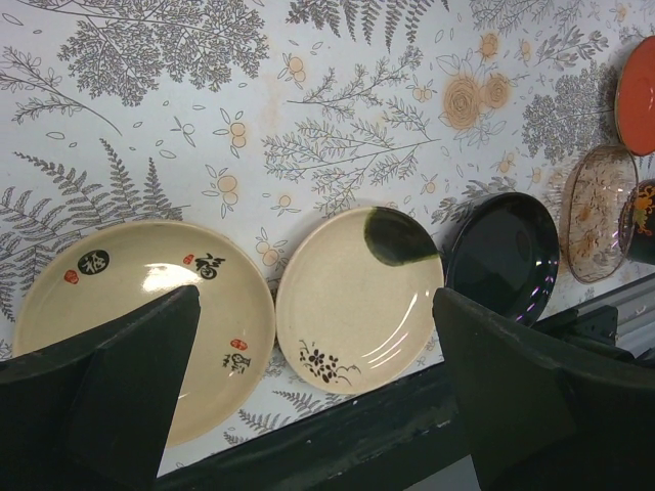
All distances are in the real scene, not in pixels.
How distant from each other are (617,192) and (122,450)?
0.543 m

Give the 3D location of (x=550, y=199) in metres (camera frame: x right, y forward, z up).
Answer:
(0.238, 0.410, 0.051)

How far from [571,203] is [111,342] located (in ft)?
1.485

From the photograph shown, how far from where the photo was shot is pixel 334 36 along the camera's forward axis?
28.2 cm

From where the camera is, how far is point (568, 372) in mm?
72

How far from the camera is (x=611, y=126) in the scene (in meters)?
0.432

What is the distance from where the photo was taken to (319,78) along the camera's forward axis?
28.3 cm

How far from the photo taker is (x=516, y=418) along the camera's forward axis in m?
0.088

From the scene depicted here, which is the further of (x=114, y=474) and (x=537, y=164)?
(x=537, y=164)

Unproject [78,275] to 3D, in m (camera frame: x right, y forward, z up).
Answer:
(-0.141, 0.233, -0.015)

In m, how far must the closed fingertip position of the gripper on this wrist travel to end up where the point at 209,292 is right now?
0.145

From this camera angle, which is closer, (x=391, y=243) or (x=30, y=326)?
(x=30, y=326)

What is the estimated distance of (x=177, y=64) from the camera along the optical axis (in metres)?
0.243

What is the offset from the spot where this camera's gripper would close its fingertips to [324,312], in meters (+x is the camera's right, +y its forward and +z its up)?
(0.006, 0.166, -0.031)

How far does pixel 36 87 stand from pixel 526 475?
27.4 centimetres

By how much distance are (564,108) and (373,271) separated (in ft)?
0.867

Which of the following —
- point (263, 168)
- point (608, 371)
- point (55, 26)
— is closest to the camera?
point (608, 371)

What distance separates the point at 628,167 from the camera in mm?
448

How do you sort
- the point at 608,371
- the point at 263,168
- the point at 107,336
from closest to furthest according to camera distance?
the point at 608,371 < the point at 107,336 < the point at 263,168

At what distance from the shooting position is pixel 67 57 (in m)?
0.219

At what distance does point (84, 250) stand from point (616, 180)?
0.526 meters

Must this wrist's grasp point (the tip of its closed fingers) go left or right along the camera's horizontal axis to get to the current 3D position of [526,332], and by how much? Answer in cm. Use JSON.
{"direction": "right", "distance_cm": 5.2}

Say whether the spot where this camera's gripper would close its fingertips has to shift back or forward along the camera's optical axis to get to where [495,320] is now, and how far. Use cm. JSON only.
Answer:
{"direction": "back", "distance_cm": 4.3}

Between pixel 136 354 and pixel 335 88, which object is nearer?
pixel 136 354

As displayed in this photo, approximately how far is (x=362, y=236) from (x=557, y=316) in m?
0.289

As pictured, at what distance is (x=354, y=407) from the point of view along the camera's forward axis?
13.83 inches

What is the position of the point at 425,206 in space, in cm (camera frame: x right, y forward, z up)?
(9.0, 34.3, 3.7)
